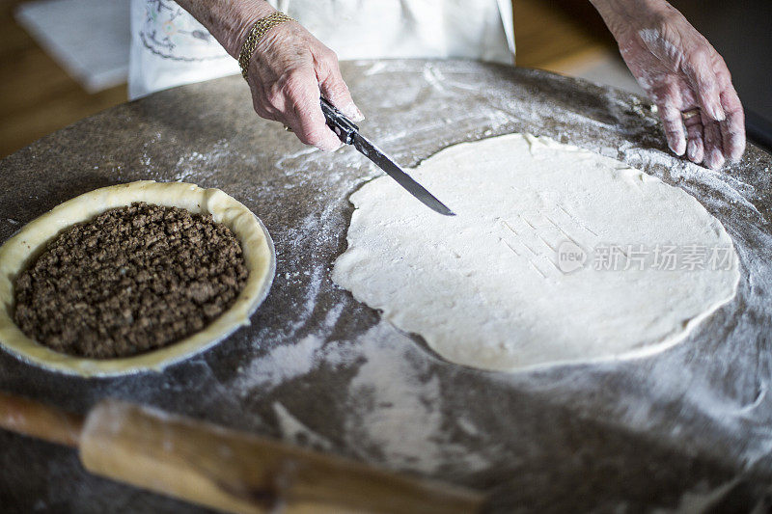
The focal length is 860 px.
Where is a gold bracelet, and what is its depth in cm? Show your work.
Position in the image: (258, 37)
Endpoints: (238, 65), (278, 11)
Size in the image = √((278 - 238)² + (65 - 11)²) = 67 px
Real size ≈ 6.5 cm
Distance from the camera = focal length × real size / size in the image = 860 × 6.5 / 67 = 83.4 cm
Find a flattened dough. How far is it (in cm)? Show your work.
Position in the image: (530, 250)
Endpoints: (350, 247), (735, 267)
Size in the image = √((735 - 350)² + (267 - 247)²) = 386 px
Real size ≈ 34.4 cm
Distance from the camera = focal length × real size / size in the image = 860 × 34.4 / 386 = 76.6 cm
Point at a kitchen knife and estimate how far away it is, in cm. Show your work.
Position in the image: (378, 156)
Endpoints: (320, 100), (454, 215)
Size in the image = √((454 - 320)² + (215 - 100)²) = 177 px
Real size ≈ 16.4 cm
Distance from the camera = focal length × real size / size in the image = 860 × 16.4 / 177 = 79.7 cm
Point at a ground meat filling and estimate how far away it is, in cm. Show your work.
Position in the image: (130, 283)
Endpoints: (14, 313), (240, 252)
Size in the image = √((240 - 14)² + (313 - 252)²) = 234 px
Real size ≈ 19.0 cm
Distance from the camera = focal length × real size / size in the image = 860 × 19.0 / 234 = 69.8 cm
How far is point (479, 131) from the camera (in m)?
0.92
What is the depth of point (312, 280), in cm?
76.1
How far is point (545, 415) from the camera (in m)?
0.66
